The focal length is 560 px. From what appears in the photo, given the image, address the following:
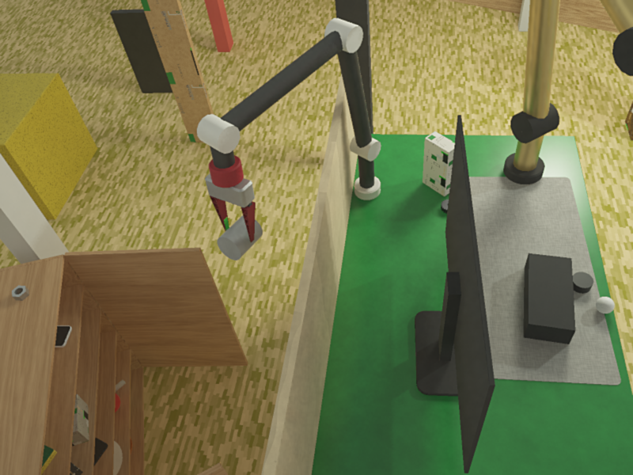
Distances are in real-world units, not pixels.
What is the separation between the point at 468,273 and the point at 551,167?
84.7 centimetres

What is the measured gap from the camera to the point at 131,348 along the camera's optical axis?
2.15m

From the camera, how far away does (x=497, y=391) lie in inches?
49.23

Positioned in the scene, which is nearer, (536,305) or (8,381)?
(536,305)

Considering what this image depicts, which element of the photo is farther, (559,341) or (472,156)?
(472,156)

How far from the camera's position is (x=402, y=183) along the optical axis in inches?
67.05

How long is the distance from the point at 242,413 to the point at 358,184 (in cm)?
100.2

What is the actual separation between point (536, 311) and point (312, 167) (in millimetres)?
1802

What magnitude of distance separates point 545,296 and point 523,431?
1.051 feet

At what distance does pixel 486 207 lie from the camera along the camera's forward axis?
5.256ft

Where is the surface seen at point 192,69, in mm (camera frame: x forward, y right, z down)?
(2789, -616, -836)

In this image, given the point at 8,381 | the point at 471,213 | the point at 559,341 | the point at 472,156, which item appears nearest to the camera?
the point at 471,213

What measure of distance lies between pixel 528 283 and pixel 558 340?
0.14 m

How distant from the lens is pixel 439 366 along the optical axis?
4.234ft

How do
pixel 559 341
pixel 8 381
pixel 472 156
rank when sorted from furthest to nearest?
pixel 472 156, pixel 8 381, pixel 559 341

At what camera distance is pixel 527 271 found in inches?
54.69

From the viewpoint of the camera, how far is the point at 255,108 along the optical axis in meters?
1.15

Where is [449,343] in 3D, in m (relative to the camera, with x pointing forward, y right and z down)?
(1.239, 0.293, 0.235)

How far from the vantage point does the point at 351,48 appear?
125.5cm

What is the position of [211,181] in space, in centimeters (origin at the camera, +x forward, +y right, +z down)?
(121.3, -22.7, -12.1)

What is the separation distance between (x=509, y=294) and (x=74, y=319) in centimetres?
128.0

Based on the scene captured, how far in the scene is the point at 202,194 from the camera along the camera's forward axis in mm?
2889

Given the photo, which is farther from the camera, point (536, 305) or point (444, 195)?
point (444, 195)
